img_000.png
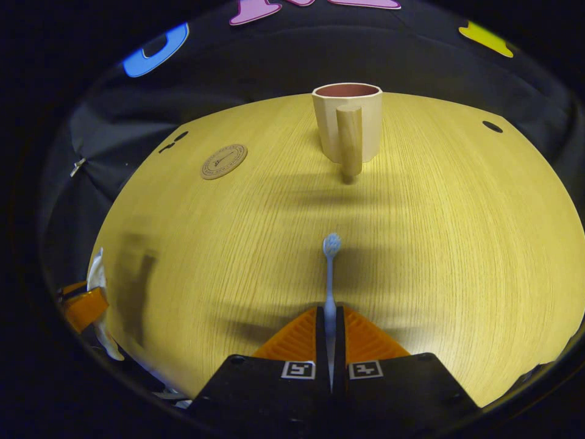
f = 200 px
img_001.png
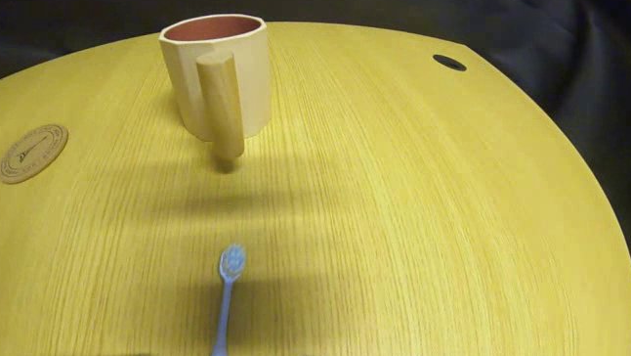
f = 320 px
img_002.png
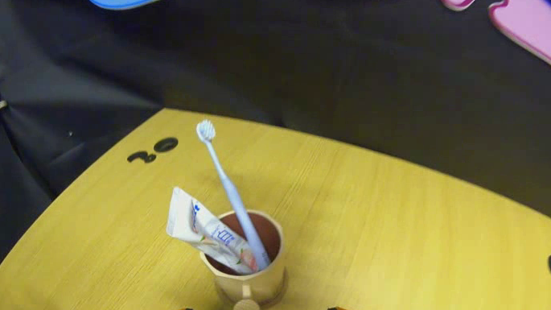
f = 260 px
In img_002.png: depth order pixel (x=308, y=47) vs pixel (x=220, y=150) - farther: Pixel (x=220, y=150)
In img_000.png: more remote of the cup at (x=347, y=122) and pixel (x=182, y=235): Pixel (x=182, y=235)
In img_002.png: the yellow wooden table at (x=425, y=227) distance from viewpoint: 12.6 inches
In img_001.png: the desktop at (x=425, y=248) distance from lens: 7.8 inches
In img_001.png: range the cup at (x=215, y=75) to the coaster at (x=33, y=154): 9.0 inches
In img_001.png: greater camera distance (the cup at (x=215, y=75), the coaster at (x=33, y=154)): The coaster
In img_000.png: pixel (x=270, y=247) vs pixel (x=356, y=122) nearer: Pixel (x=356, y=122)
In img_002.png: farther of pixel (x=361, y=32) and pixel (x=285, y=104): Pixel (x=285, y=104)
